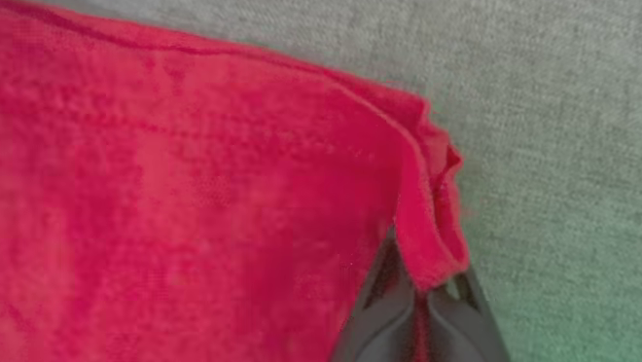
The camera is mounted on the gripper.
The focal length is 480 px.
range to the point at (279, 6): 5.5 in
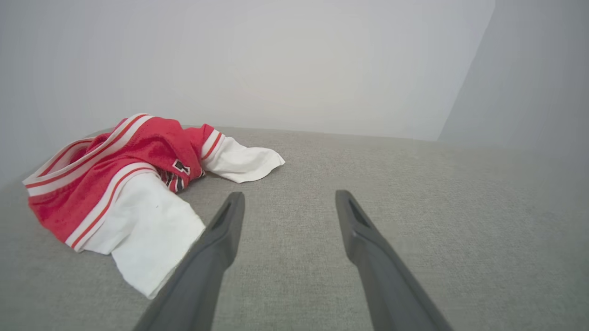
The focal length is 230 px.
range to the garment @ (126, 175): 8.4 in
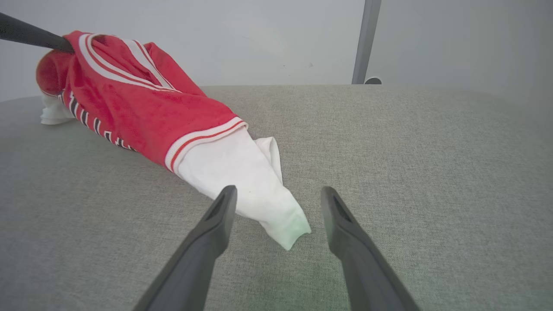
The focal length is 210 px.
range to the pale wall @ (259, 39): 19.1 in
